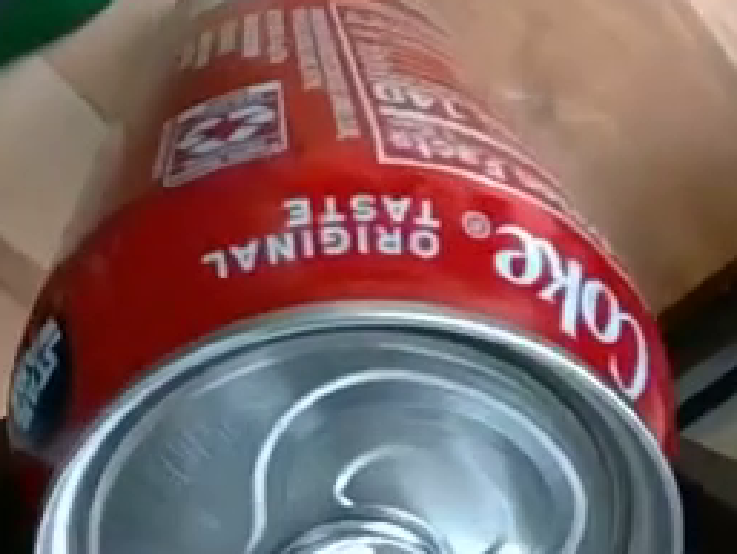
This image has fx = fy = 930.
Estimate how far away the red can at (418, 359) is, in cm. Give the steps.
Actual span ≈ 5.7 cm
Endpoints: (9, 420), (656, 325)
Apparent span = √((656 − 9)² + (420 − 325)²) = 654 px
Distance = focal length × actual span / apparent span = 930 × 5.7 / 654 = 8.1 cm
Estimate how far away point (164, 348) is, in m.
0.07
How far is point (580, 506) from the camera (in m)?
0.08
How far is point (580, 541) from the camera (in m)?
0.08
